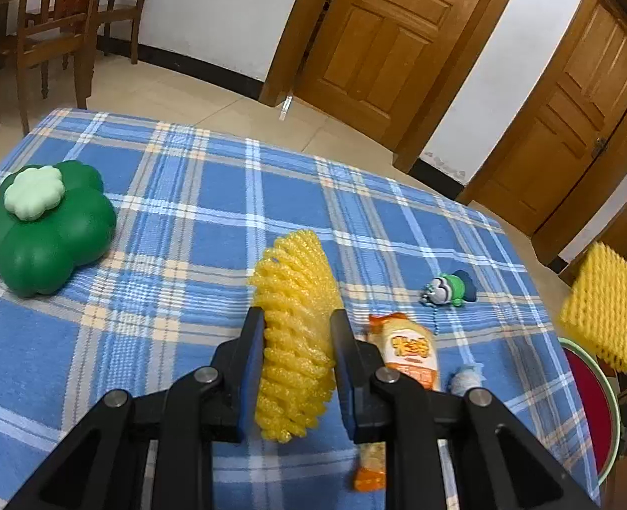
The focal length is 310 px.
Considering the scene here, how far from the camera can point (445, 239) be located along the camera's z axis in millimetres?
288

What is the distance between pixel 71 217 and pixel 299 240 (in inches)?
4.70

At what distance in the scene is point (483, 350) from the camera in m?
0.206

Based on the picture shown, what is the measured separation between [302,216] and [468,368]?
0.159 meters

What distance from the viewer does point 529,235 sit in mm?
1998

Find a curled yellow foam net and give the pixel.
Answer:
(295, 308)

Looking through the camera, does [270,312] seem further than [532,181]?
No

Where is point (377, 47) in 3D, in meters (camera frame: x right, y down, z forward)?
(0.398, -1.226, 1.496)

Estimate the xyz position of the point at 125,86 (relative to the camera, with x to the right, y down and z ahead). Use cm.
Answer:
(-105.8, -94.1, 129.7)

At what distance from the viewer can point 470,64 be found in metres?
1.195

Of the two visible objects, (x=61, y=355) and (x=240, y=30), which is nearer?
(x=61, y=355)

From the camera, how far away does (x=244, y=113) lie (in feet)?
4.898

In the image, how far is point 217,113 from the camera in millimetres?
1405

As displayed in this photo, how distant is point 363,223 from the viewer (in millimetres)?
252

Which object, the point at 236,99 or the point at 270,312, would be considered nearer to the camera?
the point at 270,312

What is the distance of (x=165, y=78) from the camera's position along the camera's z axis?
1.489 metres

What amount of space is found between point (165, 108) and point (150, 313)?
1.514 metres

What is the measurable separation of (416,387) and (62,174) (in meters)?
0.199
